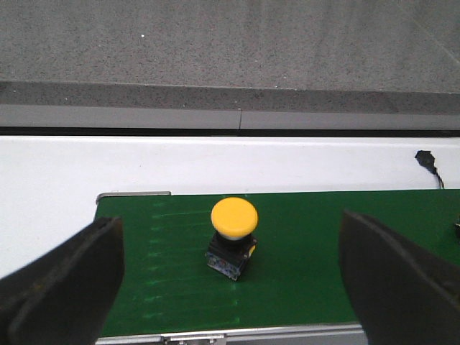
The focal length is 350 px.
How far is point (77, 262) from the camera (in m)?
0.08
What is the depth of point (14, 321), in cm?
6.2
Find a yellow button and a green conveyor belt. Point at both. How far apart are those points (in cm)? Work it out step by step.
Yellow button: pixel (233, 215), depth ≈ 28.1 cm
Green conveyor belt: pixel (290, 284), depth ≈ 32.6 cm
Gap across the image ≈ 8.8 cm
Depth gap = 32.6 - 28.1 = 4.5 cm
Straight-line distance = sqrt(gap across the image^2 + depth gap^2) = sqrt(8.8^2 + 4.5^2) = 9.9 cm
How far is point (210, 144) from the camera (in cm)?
56.5
